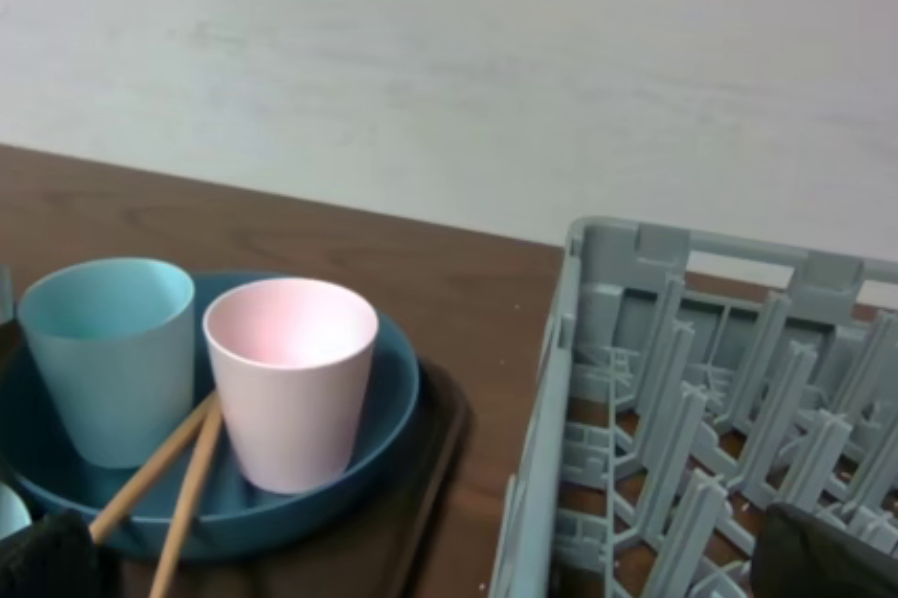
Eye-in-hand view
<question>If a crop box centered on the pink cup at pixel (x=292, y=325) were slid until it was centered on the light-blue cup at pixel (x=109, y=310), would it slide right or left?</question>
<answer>left</answer>
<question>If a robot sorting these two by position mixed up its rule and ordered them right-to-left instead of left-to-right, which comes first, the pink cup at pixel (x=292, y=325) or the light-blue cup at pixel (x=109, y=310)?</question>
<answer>the pink cup</answer>
